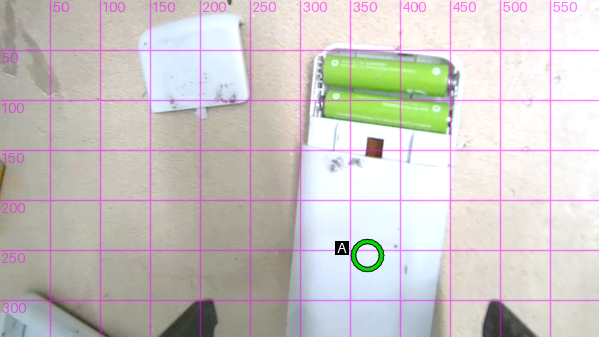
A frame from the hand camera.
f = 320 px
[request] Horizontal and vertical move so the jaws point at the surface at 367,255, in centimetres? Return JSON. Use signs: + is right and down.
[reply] {"right_cm": 0.8, "down_cm": -0.1}
